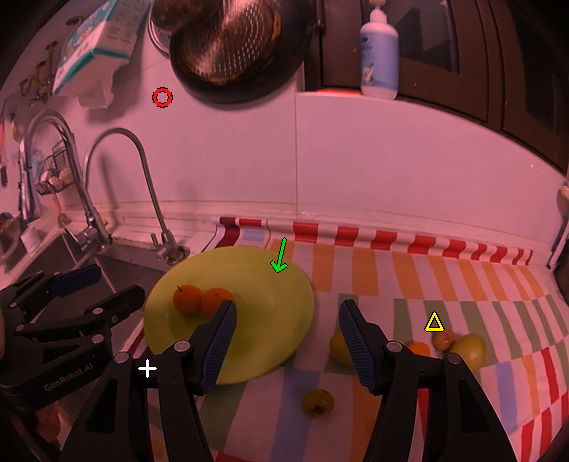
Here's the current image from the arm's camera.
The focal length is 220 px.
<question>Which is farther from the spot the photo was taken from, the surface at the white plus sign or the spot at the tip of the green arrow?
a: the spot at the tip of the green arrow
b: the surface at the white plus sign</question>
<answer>a</answer>
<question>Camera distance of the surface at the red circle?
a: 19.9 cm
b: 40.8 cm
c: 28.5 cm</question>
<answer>c</answer>
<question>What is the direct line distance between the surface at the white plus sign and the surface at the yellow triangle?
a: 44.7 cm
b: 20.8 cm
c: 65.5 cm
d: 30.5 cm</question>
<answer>d</answer>
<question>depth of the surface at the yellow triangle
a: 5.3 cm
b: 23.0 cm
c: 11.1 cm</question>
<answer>b</answer>
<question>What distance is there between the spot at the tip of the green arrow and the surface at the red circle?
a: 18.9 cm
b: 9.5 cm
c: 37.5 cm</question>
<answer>c</answer>
